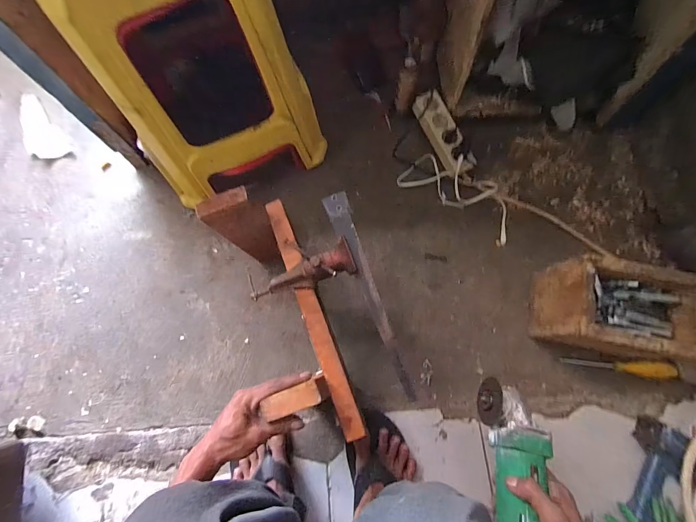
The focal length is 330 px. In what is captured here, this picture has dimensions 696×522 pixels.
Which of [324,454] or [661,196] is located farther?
[661,196]

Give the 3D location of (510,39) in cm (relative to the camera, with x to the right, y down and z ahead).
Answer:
(31.1, -42.5, 62.6)

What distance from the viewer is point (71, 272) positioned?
0.73 metres

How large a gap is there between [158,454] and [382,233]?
628mm

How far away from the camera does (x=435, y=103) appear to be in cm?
75.1

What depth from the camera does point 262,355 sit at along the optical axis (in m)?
0.69

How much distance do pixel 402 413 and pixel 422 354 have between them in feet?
0.40

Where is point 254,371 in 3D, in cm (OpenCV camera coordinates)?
(-19.2, 22.7, 67.9)

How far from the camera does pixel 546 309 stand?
2.104 feet

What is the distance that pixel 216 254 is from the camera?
751mm

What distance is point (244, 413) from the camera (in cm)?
42.9

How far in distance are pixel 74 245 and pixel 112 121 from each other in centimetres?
30.2

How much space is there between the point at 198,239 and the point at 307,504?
0.58 meters

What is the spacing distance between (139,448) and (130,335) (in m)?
0.22

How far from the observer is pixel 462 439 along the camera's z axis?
0.63 metres

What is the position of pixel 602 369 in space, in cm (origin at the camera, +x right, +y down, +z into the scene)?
(52.8, 22.5, 69.4)

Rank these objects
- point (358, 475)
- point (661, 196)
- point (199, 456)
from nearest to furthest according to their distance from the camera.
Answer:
point (199, 456), point (358, 475), point (661, 196)

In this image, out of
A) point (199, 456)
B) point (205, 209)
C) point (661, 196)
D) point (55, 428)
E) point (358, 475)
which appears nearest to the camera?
point (199, 456)

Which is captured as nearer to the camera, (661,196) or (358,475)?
(358,475)

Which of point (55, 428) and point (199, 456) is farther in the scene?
point (55, 428)

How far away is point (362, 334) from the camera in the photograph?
0.70m

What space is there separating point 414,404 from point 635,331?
1.282 ft

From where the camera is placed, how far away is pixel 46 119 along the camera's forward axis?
85.7cm
